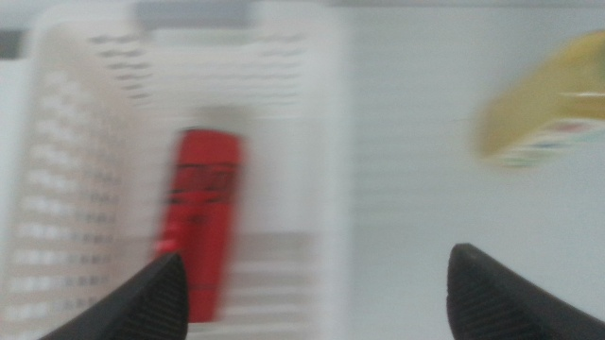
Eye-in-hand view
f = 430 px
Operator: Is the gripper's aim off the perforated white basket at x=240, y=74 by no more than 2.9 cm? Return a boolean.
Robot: False
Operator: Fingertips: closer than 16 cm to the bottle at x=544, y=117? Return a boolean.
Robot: False
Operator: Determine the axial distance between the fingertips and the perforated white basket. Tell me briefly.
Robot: 20.9 cm or so.
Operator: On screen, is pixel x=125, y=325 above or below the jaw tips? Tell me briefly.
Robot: In the picture, pixel x=125, y=325 is below the jaw tips.
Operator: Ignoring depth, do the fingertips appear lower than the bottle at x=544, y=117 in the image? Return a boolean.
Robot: True.
